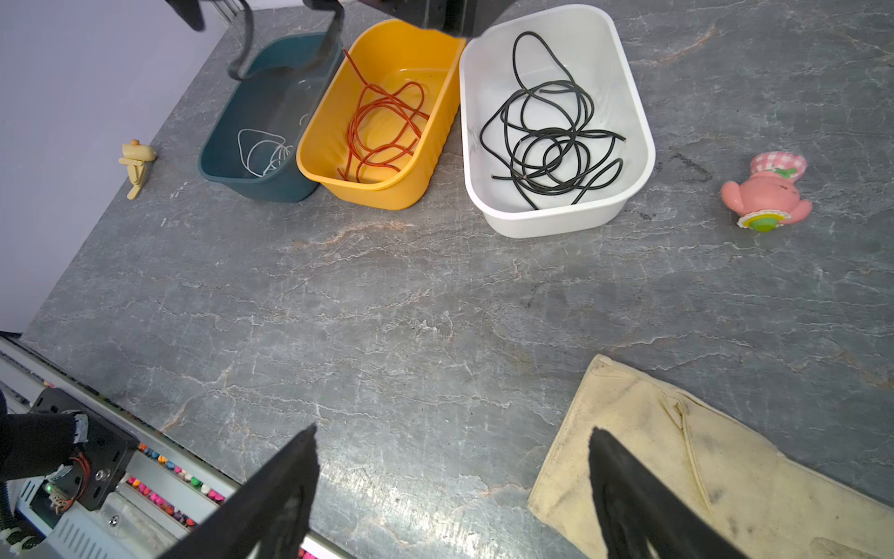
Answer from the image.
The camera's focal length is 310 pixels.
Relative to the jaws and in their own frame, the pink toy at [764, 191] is 26.1 cm right, 2.5 cm up and 19.3 cm forward.
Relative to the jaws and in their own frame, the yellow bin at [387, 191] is 6.5 cm left, 0.6 cm up and 27.3 cm forward.
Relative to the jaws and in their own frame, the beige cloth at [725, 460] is 19.7 cm right, 12.8 cm down and 7.8 cm forward.
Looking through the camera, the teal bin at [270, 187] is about 39.0 cm away.
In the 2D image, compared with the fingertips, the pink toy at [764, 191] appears higher.
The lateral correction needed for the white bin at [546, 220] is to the right.
